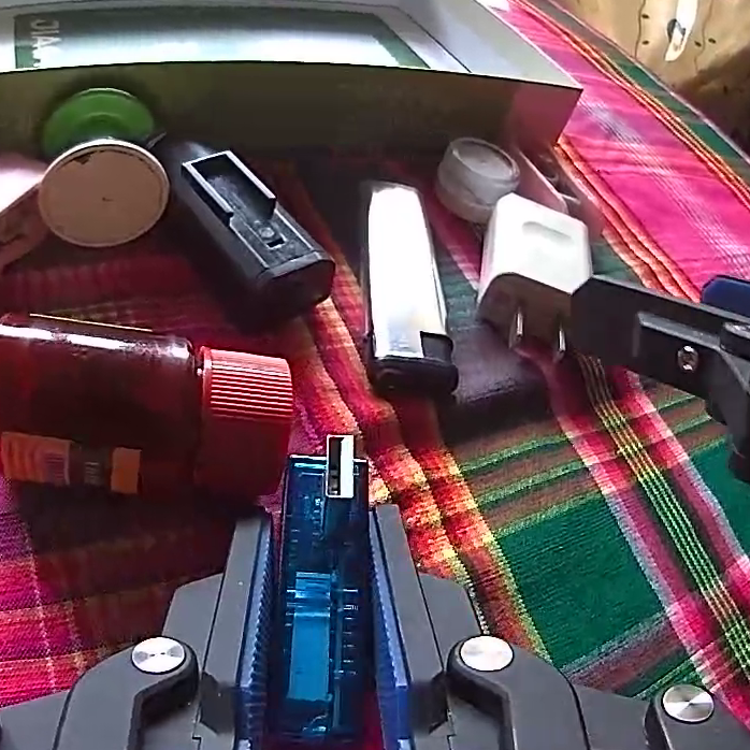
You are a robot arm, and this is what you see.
> The brown bottle doesn't move, so does the lighter have to travel farther from the camera or closer to the camera to get to it?
Closer.
> which direction does the lighter need to be dragged to reach the brown bottle, right or left?
Left.
> Considering only width, is the black case at pixel (255, 239) narrow enough to pass between fingers opened to 0.015m?
No.
